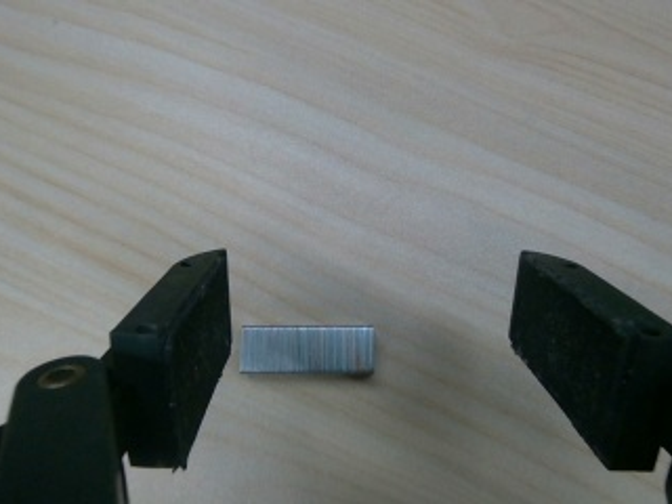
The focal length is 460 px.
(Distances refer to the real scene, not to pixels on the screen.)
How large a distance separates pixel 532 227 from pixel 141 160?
0.407ft

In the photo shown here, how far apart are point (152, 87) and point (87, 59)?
27 millimetres

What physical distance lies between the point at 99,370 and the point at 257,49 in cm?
12.5

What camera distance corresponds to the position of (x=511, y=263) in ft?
0.440

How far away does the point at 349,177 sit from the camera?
143mm

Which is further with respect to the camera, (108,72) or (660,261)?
(108,72)

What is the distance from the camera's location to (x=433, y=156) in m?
0.143

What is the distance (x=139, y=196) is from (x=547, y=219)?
0.126 metres

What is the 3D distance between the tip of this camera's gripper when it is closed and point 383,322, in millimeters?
24

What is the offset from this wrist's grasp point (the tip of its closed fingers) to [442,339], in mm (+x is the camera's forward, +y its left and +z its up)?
(17, -22, -18)

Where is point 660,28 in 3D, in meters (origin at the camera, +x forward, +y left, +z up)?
(0.151, -0.107, 0.074)

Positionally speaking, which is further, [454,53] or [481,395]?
[454,53]

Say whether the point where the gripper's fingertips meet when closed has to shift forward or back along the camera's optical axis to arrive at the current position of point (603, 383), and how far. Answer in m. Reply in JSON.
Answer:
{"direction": "back", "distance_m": 0.041}

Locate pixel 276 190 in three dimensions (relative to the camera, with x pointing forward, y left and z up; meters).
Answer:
(0.142, 0.019, 0.019)

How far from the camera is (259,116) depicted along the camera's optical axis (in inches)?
5.86

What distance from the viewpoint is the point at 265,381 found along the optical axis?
128mm

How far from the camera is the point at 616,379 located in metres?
0.069

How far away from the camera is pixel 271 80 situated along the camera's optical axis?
0.152 metres

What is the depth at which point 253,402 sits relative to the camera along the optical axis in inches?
5.01

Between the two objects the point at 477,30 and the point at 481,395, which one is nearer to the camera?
the point at 481,395

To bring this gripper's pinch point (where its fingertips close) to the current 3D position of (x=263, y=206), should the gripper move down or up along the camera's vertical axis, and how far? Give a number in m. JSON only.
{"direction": "up", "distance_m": 0.020}

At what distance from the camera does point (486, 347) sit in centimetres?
12.8

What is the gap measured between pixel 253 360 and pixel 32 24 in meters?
0.147

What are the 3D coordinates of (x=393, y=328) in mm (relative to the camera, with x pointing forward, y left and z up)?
(131, -16, -22)

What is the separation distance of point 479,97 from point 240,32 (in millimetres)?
84
